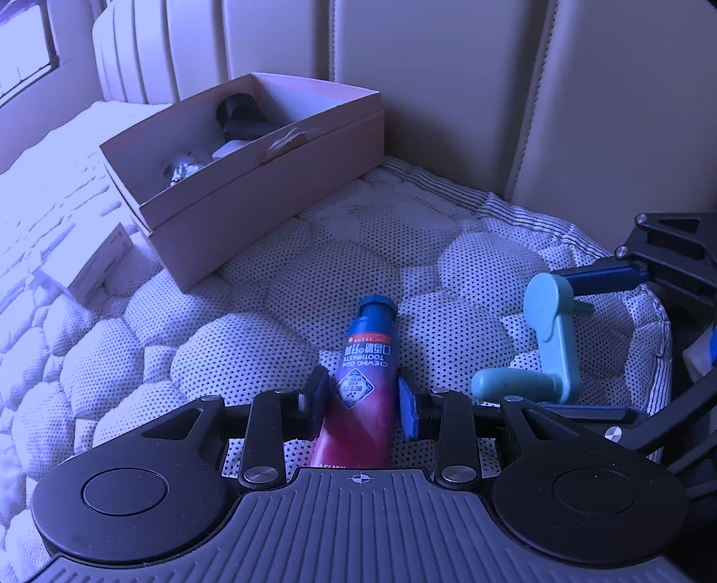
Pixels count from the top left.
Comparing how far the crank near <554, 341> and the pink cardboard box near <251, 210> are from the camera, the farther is the pink cardboard box.
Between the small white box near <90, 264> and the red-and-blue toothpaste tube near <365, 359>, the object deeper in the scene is the small white box.
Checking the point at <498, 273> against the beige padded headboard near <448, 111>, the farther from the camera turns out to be the beige padded headboard near <448, 111>.
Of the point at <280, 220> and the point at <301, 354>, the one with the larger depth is the point at <280, 220>.
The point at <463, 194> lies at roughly 25.3 cm from the camera.
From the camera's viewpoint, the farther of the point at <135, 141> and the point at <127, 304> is the point at <135, 141>.
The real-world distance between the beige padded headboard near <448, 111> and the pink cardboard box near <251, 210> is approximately 16.6 cm.
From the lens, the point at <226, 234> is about 19.7 cm away.
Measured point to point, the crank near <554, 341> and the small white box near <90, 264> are 30.0 cm apart.
